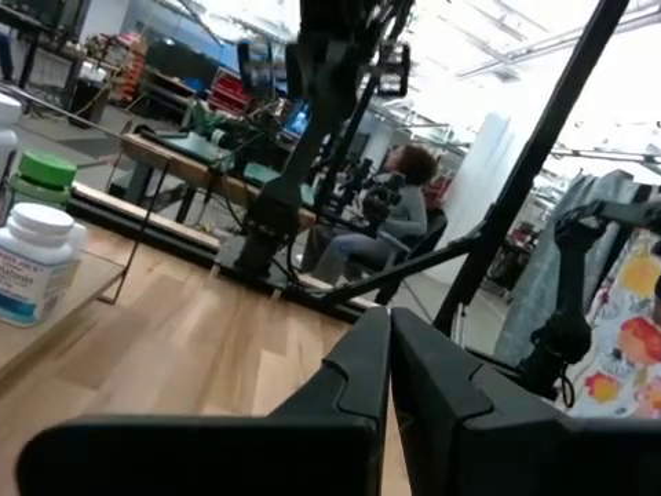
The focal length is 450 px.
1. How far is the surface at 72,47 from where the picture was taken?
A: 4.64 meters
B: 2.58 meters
A
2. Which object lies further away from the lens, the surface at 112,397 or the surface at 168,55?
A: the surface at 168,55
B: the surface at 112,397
A
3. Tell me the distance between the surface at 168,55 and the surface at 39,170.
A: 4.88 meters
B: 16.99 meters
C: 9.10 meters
A
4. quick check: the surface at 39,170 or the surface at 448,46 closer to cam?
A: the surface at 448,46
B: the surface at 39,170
B
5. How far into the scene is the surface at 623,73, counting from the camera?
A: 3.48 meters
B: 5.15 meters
A
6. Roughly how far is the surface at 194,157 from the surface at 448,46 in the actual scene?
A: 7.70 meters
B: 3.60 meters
B
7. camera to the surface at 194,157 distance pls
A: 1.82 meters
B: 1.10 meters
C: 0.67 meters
A
